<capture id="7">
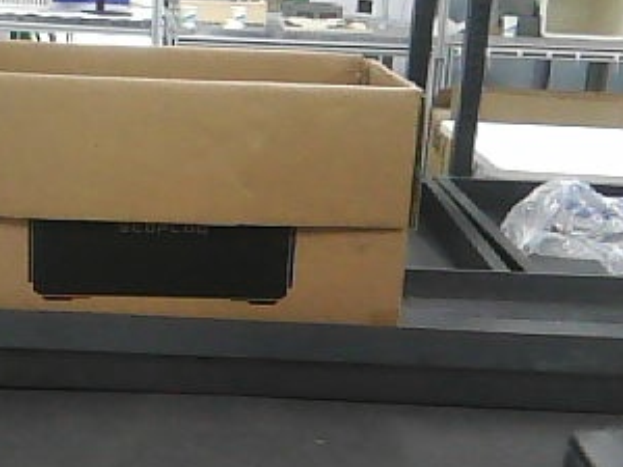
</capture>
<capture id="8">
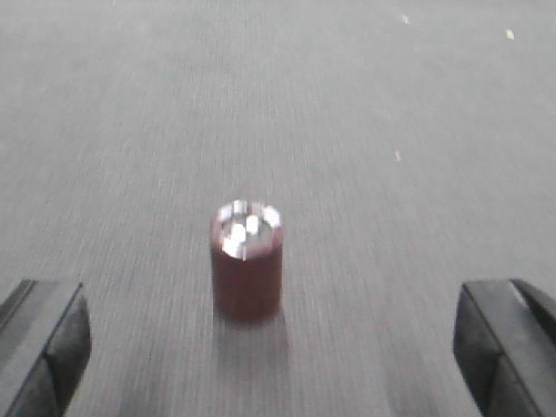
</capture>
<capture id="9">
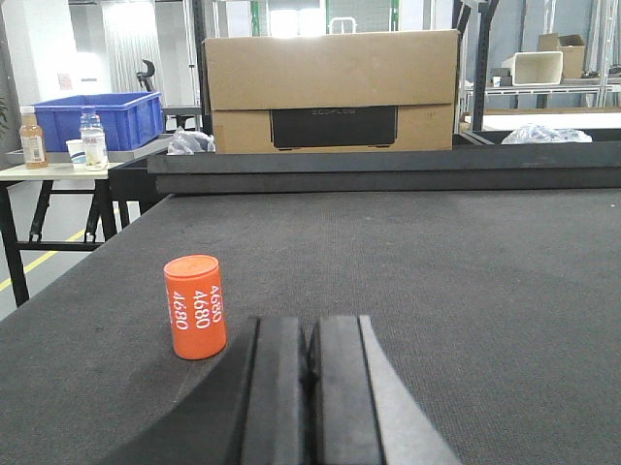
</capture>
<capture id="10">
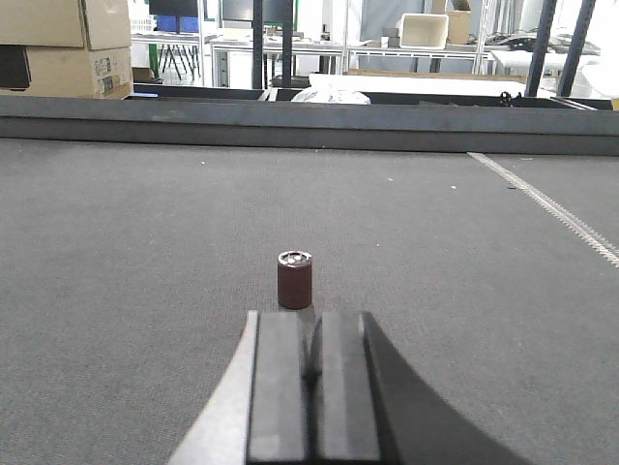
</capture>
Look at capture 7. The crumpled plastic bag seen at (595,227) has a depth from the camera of 172.1 cm.
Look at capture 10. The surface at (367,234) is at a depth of 55.5 cm.
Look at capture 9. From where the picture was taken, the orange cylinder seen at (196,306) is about 38.6 cm away.
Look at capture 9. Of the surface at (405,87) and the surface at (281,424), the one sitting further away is the surface at (405,87).
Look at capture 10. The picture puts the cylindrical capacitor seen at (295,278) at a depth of 40.3 cm.
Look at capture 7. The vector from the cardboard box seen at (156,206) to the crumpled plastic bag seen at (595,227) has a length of 101.7 cm.
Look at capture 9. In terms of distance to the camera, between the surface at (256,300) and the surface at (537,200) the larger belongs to the surface at (537,200).
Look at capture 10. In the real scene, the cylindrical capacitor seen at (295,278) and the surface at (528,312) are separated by 20.7 cm, point to point.
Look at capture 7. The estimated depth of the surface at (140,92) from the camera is 85.5 cm.
